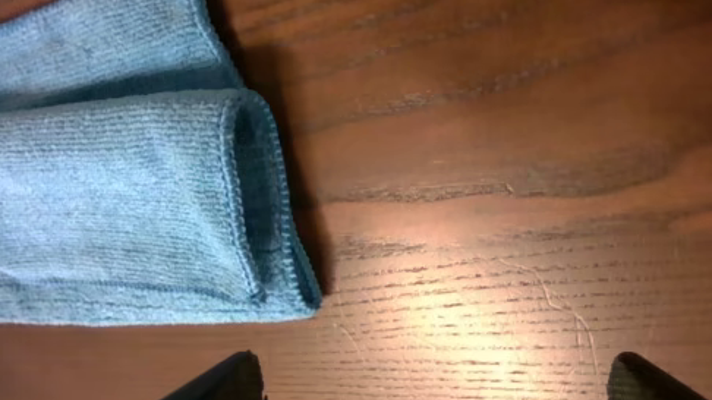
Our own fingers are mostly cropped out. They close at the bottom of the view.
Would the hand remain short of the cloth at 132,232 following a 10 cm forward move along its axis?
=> no
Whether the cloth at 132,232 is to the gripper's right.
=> no
